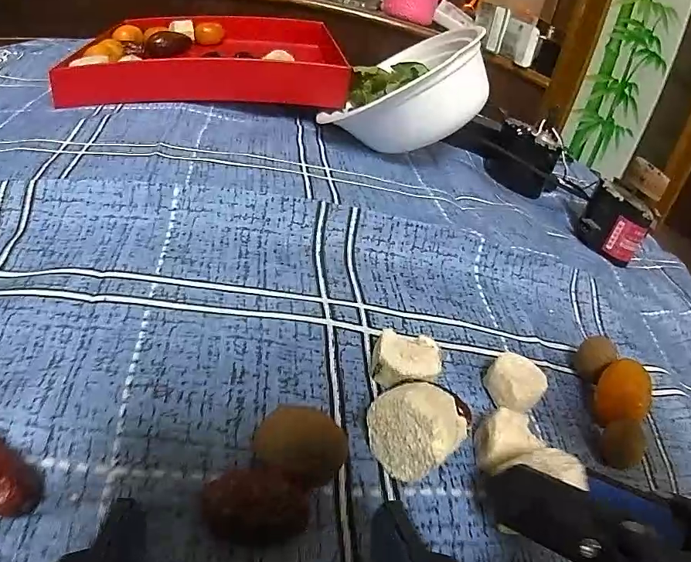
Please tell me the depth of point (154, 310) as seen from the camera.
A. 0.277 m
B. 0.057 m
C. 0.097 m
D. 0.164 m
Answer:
D
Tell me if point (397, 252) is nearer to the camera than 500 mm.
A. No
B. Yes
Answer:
B
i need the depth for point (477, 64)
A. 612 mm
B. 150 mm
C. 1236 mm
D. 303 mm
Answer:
D
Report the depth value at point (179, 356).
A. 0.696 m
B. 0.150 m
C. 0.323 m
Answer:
B
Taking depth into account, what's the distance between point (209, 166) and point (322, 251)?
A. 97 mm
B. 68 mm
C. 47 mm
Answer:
A
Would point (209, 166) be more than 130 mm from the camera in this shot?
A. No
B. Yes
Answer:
B
